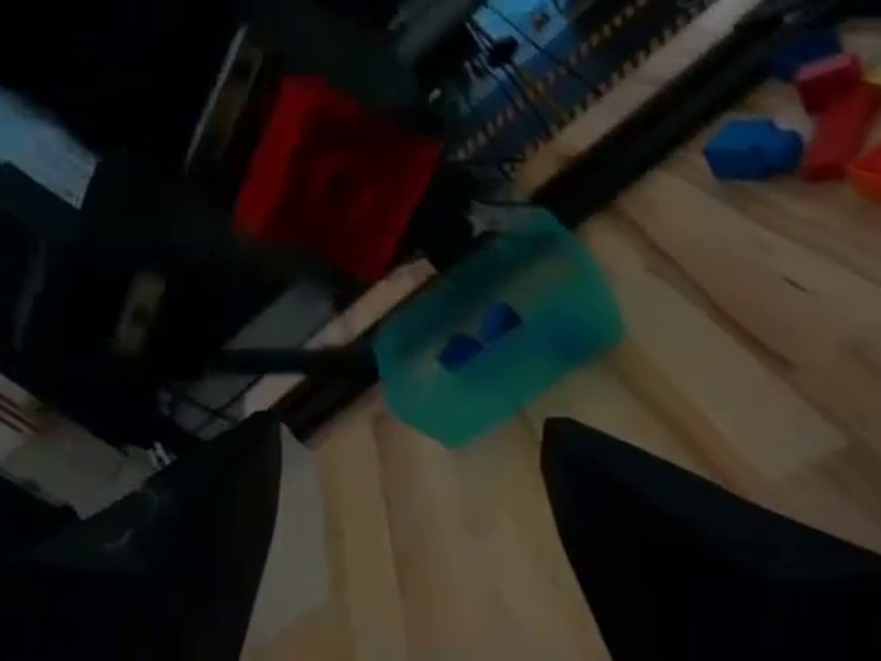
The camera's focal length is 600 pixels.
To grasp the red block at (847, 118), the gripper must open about 3cm.
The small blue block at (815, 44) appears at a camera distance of 45cm.
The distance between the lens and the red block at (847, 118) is 39cm.
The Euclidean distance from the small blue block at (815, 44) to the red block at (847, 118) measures 10cm.
